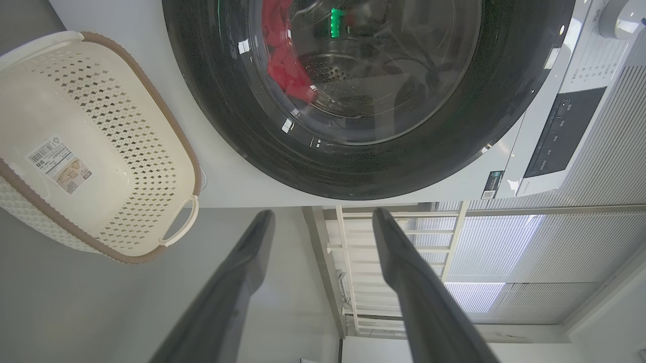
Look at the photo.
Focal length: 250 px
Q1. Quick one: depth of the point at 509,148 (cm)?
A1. Roughly 41.4 centimeters.

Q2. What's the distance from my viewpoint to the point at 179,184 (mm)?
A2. Roughly 476 millimeters.

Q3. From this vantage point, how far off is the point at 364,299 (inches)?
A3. Roughly 92.6 inches.

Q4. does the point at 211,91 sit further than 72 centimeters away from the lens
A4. No.

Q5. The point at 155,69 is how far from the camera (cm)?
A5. Roughly 37.9 centimeters.

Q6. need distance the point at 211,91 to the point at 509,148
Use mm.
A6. Roughly 500 millimeters.

